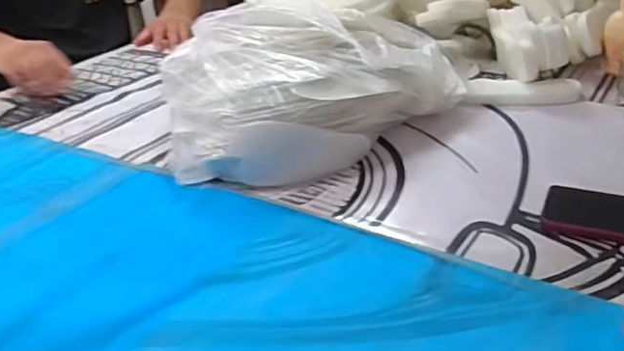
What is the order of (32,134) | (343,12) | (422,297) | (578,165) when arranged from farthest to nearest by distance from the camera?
(32,134), (343,12), (578,165), (422,297)

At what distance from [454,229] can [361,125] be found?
8.90 inches

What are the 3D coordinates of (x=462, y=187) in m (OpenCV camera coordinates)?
(0.191, 0.016, 0.741)

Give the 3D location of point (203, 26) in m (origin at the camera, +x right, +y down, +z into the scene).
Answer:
(-0.158, -0.224, 0.918)

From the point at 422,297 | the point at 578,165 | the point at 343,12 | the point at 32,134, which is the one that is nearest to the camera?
the point at 422,297

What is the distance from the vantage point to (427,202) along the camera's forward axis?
72.6 cm

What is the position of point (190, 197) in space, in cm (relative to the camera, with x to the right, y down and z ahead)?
(-15.0, 2.6, 80.6)

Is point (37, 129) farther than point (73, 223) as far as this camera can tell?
Yes

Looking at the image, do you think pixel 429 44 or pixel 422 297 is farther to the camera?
pixel 429 44

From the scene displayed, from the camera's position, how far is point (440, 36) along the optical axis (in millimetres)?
1155

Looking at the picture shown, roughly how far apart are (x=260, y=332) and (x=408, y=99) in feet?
1.378

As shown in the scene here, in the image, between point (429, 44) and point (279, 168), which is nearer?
point (279, 168)

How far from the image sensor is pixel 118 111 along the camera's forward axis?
106.3 cm

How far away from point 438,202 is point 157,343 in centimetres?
34.0

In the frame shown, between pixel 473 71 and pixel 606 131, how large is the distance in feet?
0.787

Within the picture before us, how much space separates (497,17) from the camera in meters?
1.062

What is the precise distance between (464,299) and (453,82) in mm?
440

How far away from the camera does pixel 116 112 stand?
106.3 cm

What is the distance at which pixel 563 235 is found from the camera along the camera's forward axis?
0.634 metres

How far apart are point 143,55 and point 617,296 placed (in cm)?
110.3

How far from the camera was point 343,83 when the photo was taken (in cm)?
81.4

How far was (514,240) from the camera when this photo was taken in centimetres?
64.2

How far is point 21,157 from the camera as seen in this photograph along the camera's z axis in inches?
38.41
